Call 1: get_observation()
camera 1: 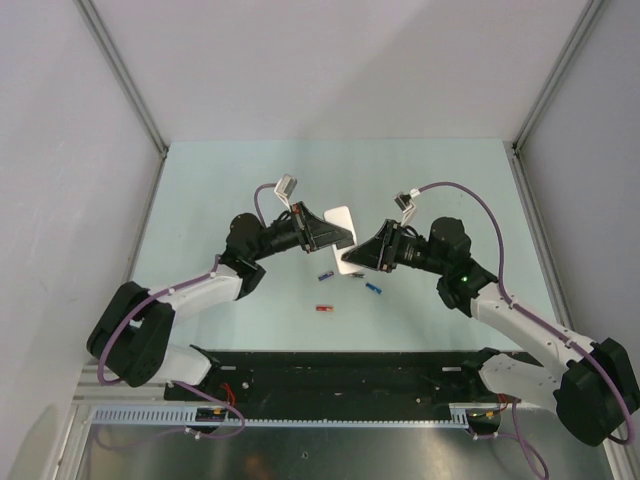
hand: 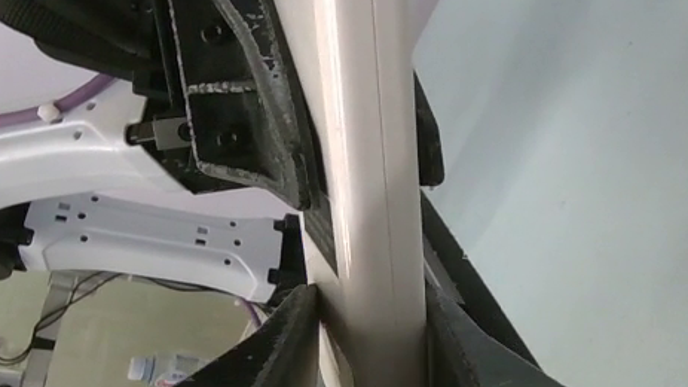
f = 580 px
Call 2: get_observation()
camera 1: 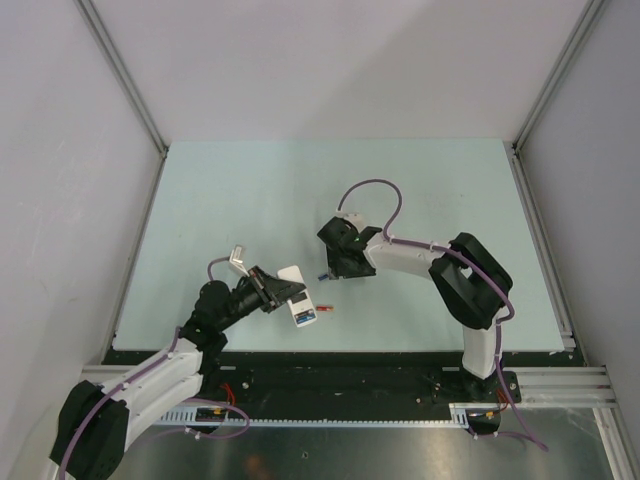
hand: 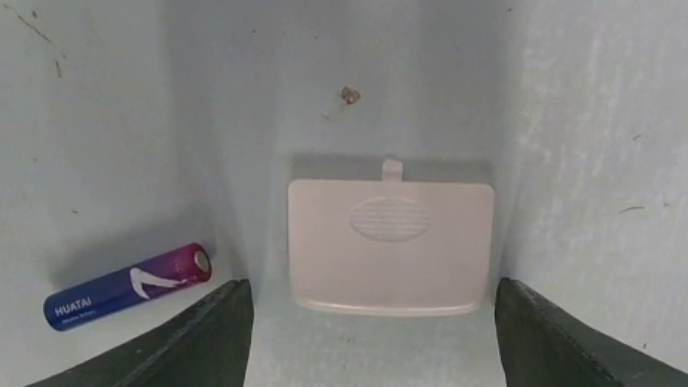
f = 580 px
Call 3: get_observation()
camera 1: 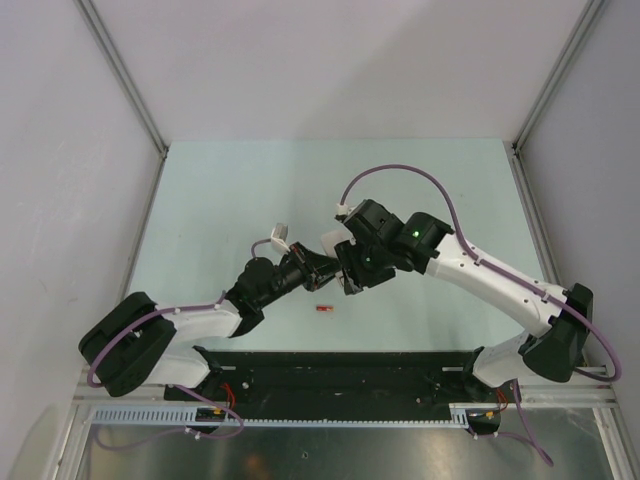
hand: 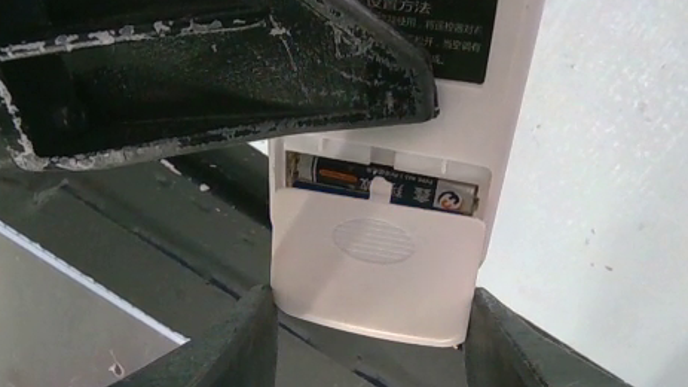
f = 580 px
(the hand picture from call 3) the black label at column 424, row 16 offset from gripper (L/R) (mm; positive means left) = -10
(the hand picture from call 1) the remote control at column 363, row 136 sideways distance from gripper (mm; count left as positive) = +1
